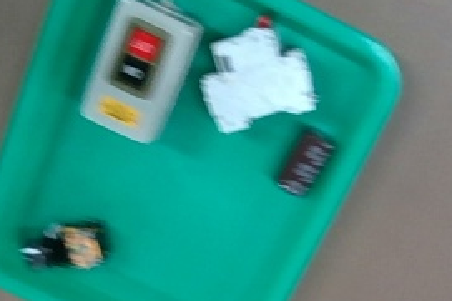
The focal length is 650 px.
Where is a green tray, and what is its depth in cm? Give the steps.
Location: (213, 246)
Edge pixels: (25, 80), (324, 230)
Size in pixels = sqrt((324 - 25)**2 + (230 - 80)**2) = 335 px
Actual size ~ 26.2 cm
Distance = focal length * actual size / size in pixels = 650 * 26.2 / 335 = 50.8 cm
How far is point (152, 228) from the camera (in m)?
0.562
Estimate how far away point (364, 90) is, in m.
0.500
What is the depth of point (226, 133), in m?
0.526
